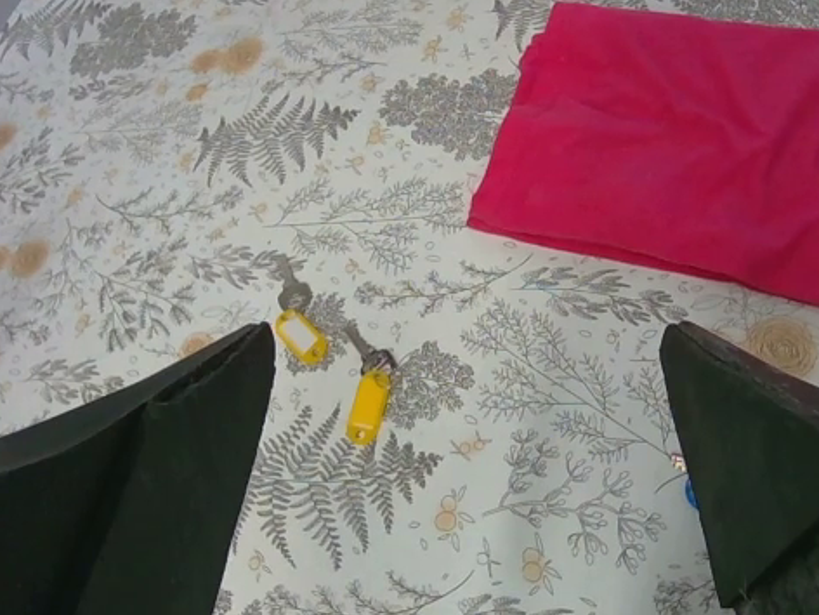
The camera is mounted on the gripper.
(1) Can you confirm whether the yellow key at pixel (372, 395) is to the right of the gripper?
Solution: no
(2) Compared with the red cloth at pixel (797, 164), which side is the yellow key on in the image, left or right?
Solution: left
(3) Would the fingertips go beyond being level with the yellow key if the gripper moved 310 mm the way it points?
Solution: yes
